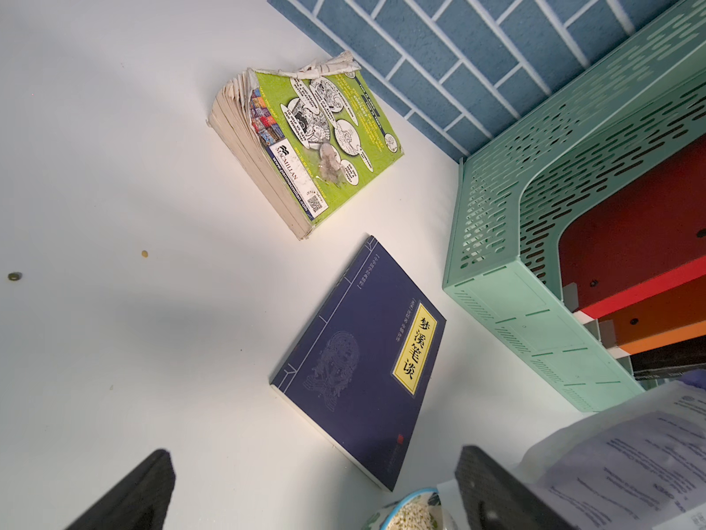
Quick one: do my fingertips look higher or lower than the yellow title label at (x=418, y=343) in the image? lower
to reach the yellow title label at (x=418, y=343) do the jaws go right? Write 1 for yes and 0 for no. 1
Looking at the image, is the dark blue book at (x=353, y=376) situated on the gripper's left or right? right
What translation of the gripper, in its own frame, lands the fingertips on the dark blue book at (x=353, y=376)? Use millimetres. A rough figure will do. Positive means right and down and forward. (32, 95, 133)
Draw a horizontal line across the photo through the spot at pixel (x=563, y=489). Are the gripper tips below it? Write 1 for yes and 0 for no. 0
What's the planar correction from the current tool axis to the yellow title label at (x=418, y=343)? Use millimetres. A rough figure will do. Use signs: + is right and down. (106, 103)
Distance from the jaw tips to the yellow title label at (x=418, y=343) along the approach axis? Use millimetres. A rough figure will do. 186
